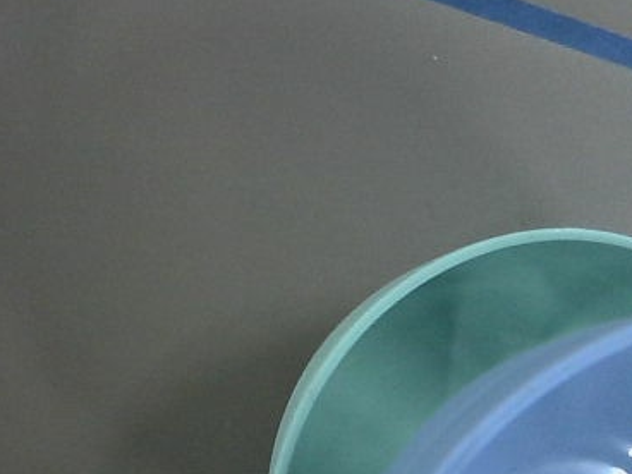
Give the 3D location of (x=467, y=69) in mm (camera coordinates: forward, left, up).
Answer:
(265, -49, 54)

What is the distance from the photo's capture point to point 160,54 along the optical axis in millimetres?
242

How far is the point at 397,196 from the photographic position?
0.261 meters

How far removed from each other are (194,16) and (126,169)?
5.1cm

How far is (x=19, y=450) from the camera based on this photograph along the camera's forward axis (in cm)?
23.5

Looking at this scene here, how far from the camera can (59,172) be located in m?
0.236

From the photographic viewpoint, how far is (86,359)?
0.239 meters

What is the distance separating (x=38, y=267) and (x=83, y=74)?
2.33 inches

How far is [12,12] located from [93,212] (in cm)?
6.3

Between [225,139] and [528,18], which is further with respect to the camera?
[528,18]

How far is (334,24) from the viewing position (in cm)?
25.4

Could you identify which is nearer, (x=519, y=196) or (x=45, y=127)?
(x=45, y=127)

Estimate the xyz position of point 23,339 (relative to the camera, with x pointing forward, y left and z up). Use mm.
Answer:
(234, 88, -31)

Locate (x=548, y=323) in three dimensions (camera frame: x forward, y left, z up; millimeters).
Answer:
(247, -71, -27)

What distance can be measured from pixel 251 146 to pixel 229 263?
0.122ft

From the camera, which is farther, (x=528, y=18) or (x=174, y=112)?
(x=528, y=18)

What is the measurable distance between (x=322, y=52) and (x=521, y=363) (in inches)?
4.59

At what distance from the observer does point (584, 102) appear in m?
0.275

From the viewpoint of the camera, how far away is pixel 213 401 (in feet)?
0.815

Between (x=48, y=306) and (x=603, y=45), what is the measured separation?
0.200 metres

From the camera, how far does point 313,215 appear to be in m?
0.254
